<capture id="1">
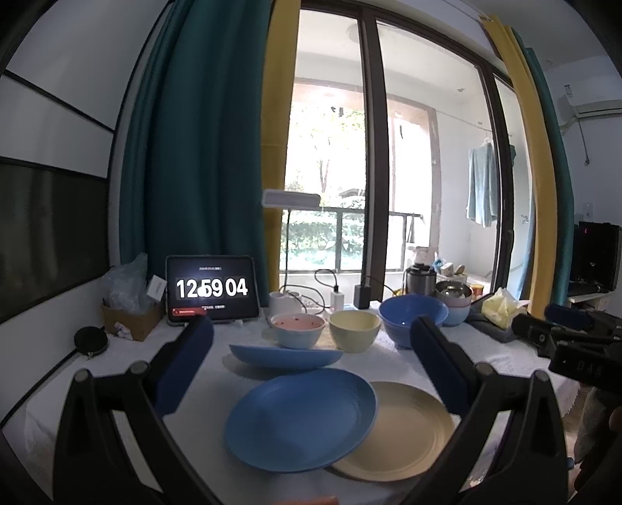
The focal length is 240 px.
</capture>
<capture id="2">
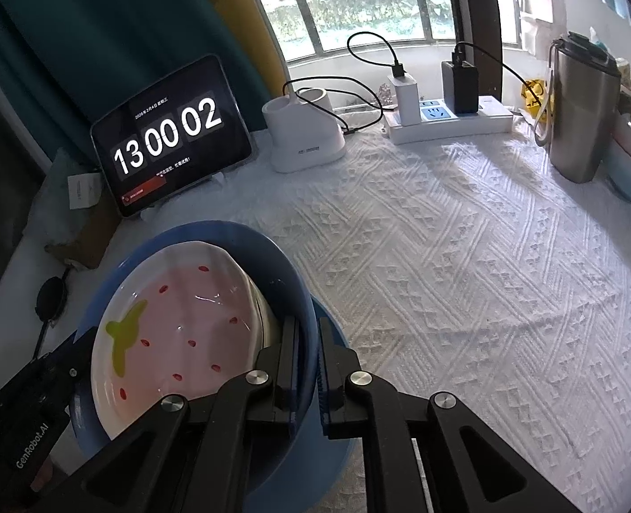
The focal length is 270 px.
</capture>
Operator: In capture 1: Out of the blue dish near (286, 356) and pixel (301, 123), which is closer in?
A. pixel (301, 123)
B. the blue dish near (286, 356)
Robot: B
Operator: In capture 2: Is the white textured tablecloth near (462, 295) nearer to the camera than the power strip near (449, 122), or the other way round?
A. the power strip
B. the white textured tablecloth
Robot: B
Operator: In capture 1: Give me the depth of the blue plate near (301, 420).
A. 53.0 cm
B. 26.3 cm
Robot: B
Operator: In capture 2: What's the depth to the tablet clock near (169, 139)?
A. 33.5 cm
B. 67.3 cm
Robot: A
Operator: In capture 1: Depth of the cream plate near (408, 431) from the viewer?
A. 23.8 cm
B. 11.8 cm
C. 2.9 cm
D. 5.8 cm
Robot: A
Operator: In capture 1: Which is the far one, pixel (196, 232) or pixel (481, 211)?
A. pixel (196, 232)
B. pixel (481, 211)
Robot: B
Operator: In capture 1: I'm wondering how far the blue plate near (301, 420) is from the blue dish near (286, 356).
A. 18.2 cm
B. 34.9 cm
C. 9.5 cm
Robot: C
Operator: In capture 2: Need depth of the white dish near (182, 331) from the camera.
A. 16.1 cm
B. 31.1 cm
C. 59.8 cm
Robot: A
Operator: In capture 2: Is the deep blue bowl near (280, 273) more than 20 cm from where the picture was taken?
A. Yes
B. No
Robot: B
